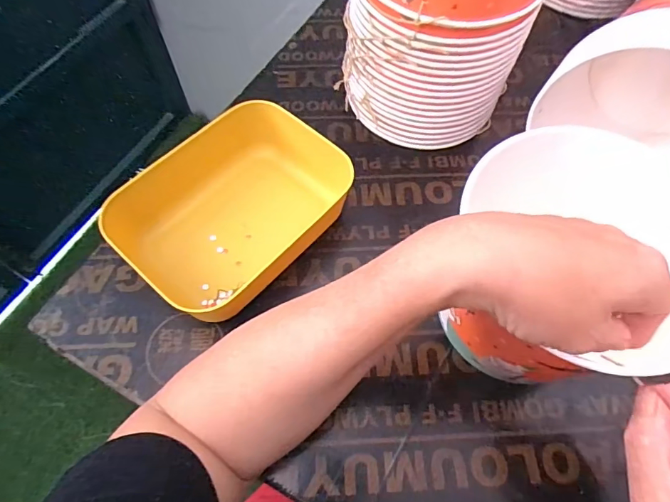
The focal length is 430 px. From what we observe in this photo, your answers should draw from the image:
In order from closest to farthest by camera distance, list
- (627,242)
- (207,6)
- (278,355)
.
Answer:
1. (627,242)
2. (278,355)
3. (207,6)

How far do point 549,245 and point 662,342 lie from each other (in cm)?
11.7

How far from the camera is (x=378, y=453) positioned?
0.328m

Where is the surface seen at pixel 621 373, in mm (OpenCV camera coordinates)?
(157, 67, 237)

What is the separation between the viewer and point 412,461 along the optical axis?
0.326 metres

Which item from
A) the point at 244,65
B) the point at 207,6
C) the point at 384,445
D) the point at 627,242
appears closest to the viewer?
the point at 627,242

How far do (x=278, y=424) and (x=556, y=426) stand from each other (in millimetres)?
225

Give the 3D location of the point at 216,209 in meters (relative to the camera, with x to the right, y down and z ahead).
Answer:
(-0.115, -0.040, 0.419)

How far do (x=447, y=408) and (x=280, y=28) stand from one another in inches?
68.87

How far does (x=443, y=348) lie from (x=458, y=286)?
0.192m

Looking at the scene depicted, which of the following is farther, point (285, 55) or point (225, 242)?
point (285, 55)

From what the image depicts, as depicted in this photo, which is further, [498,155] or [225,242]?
[225,242]

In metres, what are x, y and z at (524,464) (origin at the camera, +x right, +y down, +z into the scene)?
(0.142, 0.161, 0.325)

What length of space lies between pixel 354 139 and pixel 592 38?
22.8 cm

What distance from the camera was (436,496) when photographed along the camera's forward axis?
0.315 m

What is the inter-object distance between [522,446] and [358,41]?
374 millimetres

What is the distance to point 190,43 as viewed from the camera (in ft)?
4.834

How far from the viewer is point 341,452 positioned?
0.327 meters

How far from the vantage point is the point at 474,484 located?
319 millimetres

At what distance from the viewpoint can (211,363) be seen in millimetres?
254

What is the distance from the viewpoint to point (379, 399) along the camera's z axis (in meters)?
0.345

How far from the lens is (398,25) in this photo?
35.3 centimetres

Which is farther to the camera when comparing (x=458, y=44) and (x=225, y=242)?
(x=225, y=242)
